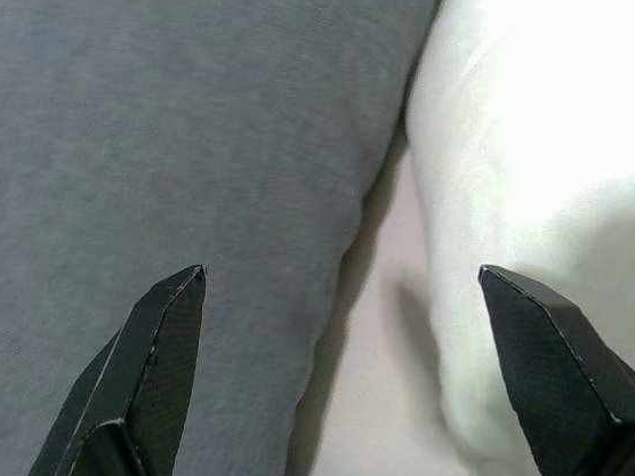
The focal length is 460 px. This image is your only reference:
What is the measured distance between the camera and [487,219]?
0.149m

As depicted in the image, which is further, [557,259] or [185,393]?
[557,259]

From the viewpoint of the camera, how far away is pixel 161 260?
0.543 ft

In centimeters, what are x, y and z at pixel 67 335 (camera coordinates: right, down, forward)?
(-8.9, 3.4, 16.2)

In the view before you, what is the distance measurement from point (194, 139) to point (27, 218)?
6.5cm

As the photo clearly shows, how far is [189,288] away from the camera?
0.098 meters

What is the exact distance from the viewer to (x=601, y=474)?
7.4cm

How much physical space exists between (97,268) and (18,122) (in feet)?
0.199

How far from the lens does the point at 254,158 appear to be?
176 millimetres

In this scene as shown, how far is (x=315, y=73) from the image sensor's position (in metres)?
0.185

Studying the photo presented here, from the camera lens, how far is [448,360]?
154 millimetres

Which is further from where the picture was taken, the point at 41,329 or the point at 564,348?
the point at 41,329

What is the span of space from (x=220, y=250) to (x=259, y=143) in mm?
44

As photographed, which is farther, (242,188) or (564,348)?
(242,188)

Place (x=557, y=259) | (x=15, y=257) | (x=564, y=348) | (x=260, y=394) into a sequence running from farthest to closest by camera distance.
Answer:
(x=260, y=394)
(x=15, y=257)
(x=557, y=259)
(x=564, y=348)

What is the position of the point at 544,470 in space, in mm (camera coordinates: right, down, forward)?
(41, 42, 86)

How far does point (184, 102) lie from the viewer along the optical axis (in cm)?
16.6

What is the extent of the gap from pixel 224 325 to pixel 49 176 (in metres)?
0.084

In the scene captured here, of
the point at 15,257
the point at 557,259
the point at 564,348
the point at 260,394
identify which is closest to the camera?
the point at 564,348

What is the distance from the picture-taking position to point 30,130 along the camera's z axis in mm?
161

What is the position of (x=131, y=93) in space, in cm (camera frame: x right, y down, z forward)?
(-6.8, -5.3, 16.4)
